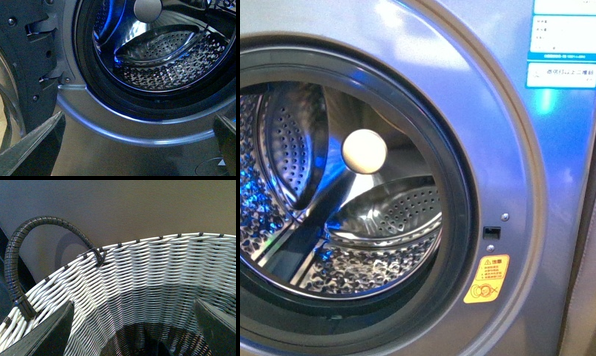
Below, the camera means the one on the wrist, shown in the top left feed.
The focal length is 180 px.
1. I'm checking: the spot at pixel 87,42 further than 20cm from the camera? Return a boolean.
True
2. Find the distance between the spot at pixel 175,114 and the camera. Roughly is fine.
46cm.
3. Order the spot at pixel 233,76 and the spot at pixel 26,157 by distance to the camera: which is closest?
The spot at pixel 26,157.
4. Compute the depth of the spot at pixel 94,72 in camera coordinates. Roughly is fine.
38cm.
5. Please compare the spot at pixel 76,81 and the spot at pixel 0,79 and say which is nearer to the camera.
The spot at pixel 0,79.
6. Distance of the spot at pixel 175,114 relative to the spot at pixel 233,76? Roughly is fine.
16cm.
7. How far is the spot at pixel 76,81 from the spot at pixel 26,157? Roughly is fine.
32cm.
